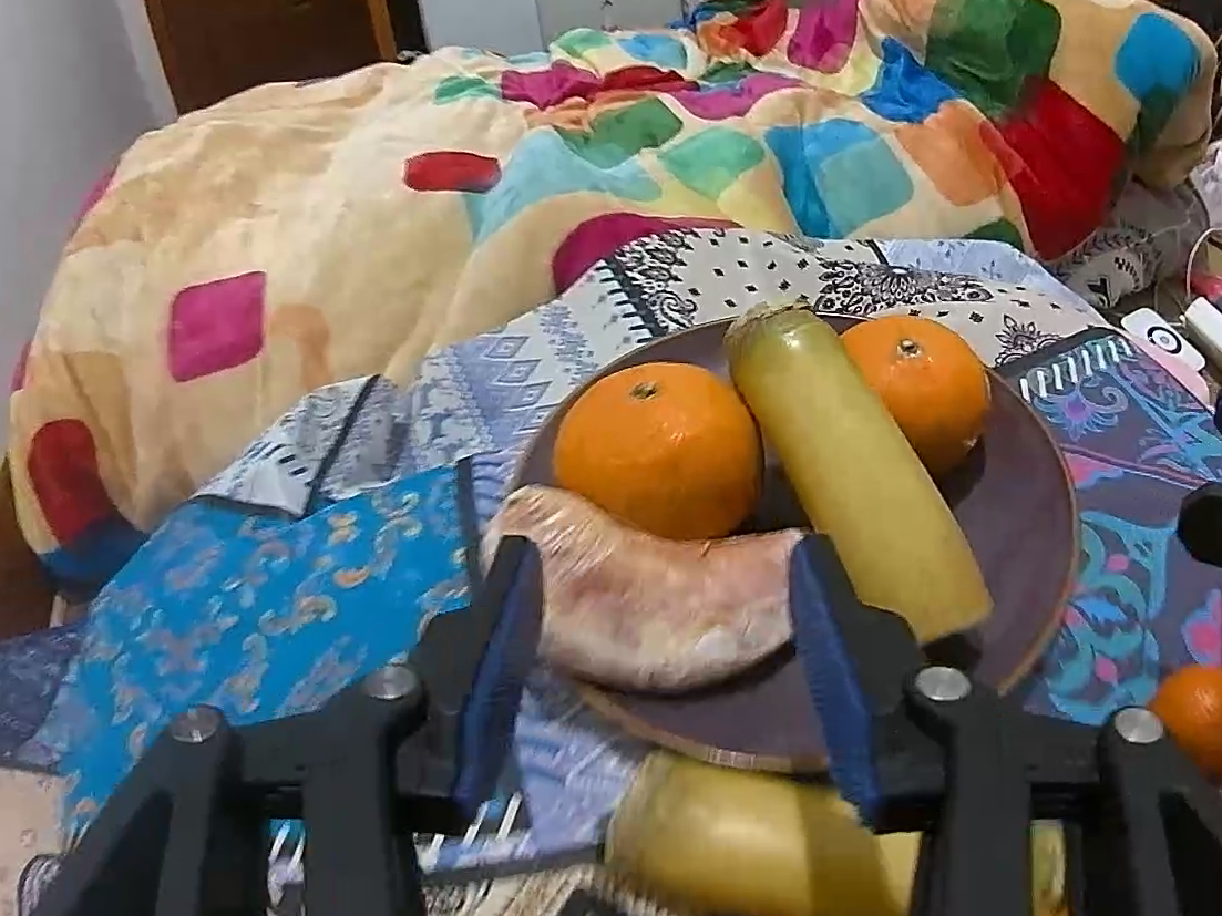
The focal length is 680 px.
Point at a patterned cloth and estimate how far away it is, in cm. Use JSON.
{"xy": [281, 244], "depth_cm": 46.5}
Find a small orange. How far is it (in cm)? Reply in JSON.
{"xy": [657, 443], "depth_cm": 19.4}
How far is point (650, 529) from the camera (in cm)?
19.3
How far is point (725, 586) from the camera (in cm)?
18.5
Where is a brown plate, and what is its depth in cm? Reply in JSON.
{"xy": [1008, 494], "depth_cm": 21.6}
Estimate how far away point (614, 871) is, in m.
0.149
